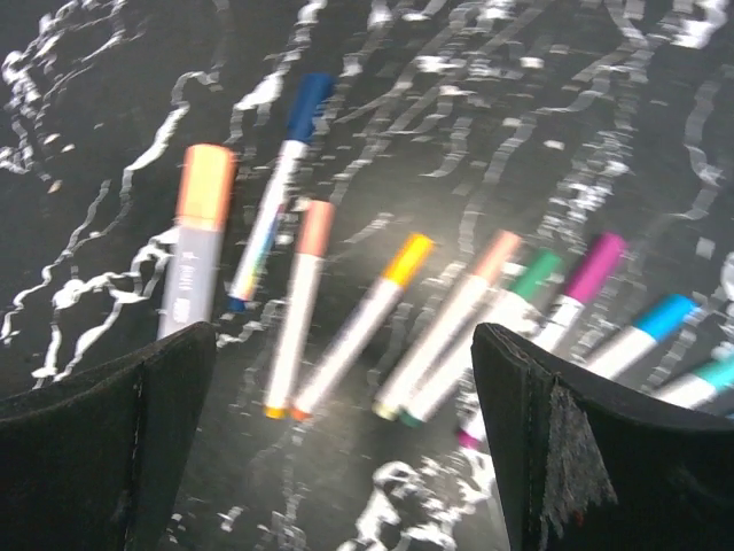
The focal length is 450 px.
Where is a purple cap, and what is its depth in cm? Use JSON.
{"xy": [600, 263], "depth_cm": 24.2}
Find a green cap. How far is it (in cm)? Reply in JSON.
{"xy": [546, 261], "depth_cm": 24.4}
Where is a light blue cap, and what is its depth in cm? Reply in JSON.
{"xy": [669, 315], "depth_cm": 24.2}
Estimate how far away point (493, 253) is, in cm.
24.6
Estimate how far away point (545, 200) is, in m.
0.253
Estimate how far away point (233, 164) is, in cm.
25.8
